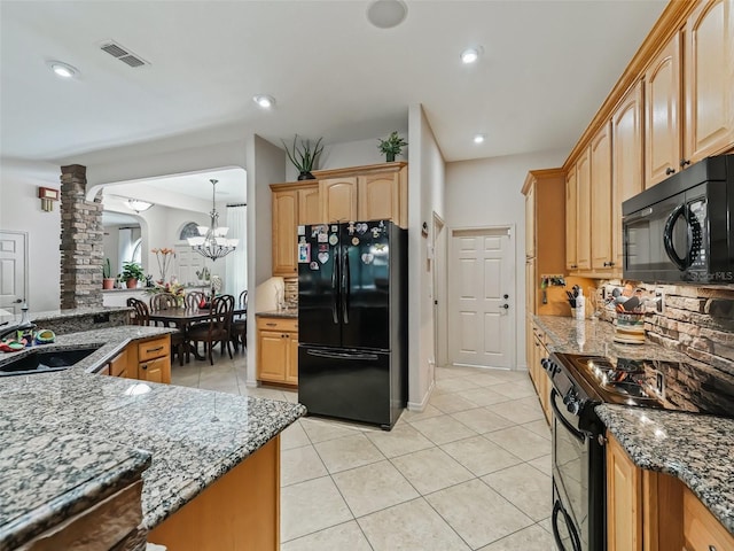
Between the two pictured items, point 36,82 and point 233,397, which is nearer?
point 233,397

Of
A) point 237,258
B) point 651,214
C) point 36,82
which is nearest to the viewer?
point 651,214

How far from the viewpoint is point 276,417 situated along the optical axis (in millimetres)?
1082

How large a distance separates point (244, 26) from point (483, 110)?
2213mm

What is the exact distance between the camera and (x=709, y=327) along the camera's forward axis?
1.77 metres

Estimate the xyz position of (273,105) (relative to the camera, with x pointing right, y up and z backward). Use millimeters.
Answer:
(-878, 1600, -3279)

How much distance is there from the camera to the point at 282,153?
14.7ft

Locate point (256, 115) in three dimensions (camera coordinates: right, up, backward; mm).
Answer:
(-1111, 1606, -3504)

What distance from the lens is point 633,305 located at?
224cm

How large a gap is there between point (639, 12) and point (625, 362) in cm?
208

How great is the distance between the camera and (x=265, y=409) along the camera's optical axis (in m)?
1.14

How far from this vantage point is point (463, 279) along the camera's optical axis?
4906mm

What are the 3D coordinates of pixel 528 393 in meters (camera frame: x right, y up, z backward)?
(1.75, -1.27, -3.78)

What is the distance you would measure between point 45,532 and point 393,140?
11.8 ft

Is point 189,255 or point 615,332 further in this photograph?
point 189,255

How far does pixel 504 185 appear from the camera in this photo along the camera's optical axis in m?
4.66

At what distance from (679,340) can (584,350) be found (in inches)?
21.8

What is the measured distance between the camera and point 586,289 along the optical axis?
3.55m

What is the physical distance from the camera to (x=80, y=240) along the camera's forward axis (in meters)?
5.12

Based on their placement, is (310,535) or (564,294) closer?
(310,535)

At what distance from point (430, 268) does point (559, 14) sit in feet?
7.61

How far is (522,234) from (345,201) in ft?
8.04

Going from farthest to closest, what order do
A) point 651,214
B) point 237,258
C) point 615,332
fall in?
point 237,258, point 615,332, point 651,214
